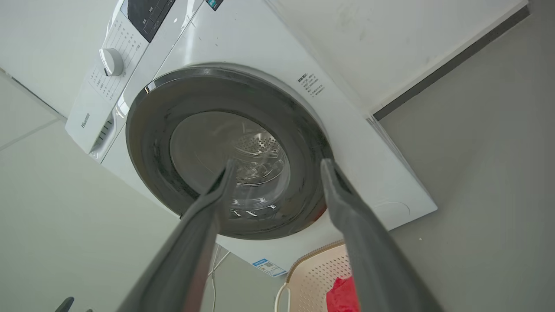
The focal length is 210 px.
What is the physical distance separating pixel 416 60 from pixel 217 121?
2.849 ft

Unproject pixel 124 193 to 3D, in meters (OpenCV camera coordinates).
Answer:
(-0.819, 0.213, 1.161)

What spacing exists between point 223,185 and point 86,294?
1.20m

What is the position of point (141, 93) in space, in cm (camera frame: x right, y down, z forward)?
(-25.6, -11.5, 40.9)

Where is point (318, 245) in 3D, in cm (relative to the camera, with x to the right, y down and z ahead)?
(13.7, 28.7, 67.2)

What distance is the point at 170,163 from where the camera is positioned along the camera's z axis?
54.6 centimetres

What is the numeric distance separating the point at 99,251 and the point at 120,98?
0.87m

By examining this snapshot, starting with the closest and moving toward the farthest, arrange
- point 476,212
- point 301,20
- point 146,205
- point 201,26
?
point 201,26 < point 476,212 < point 301,20 < point 146,205

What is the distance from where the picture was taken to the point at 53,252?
2.770 ft

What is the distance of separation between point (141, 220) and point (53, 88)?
2.812 ft

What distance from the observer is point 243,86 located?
0.36 meters

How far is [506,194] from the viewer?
0.47 metres

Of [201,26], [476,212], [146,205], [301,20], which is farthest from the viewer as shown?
[146,205]

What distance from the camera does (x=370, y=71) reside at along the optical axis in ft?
3.01

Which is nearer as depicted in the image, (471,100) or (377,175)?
(377,175)

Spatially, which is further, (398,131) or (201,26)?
(398,131)

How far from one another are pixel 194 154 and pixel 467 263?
688mm

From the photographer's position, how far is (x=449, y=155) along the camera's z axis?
2.119 ft

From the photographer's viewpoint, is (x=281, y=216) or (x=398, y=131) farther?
(x=398, y=131)

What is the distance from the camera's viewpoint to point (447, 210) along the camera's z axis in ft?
1.81

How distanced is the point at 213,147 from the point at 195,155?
0.06 m

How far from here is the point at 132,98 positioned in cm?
46.8

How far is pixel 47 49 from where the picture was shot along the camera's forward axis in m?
1.00
